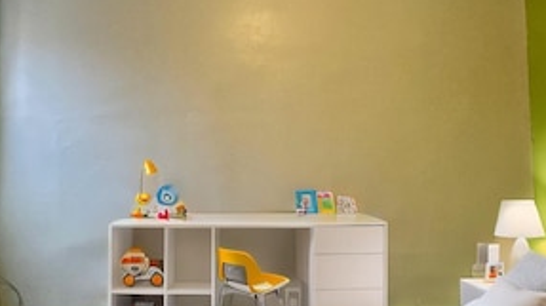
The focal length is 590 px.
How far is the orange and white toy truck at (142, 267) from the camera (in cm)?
351.1
